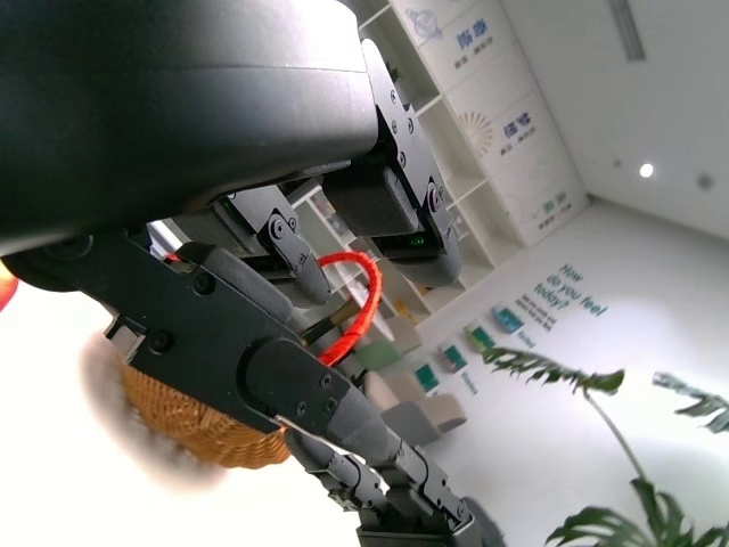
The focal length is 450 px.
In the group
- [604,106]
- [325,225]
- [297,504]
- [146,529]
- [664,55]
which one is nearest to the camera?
[146,529]

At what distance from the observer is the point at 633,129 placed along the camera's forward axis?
2.926 metres

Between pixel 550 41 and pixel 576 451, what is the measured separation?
263.8 cm

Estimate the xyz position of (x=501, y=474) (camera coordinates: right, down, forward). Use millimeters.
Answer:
(781, 1197, 2676)

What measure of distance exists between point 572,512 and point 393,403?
115.2cm

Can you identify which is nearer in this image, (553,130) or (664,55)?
(664,55)

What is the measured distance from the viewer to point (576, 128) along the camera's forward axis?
3.428 m

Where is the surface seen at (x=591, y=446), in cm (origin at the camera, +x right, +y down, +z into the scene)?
(122.7, 95.7, 248.7)

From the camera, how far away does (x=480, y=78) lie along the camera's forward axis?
3.381m

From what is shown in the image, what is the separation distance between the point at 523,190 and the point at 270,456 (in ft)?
12.250

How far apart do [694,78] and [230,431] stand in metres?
2.879

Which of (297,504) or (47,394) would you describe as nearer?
(47,394)

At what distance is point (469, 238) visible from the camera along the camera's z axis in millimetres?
4045

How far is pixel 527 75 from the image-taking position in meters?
3.445

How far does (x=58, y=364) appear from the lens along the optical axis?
0.340m

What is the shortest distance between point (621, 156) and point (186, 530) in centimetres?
360.7

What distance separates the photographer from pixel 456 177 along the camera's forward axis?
3.896m

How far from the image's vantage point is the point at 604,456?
2408 mm

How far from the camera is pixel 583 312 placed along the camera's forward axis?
3.150 meters

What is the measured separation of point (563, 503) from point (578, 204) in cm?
251.7

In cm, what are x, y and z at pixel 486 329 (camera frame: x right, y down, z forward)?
(92.6, 44.7, 359.9)

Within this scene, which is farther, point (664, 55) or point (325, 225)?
point (325, 225)

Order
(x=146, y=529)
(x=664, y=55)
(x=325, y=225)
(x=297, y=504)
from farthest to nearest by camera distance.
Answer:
(x=325, y=225), (x=664, y=55), (x=297, y=504), (x=146, y=529)
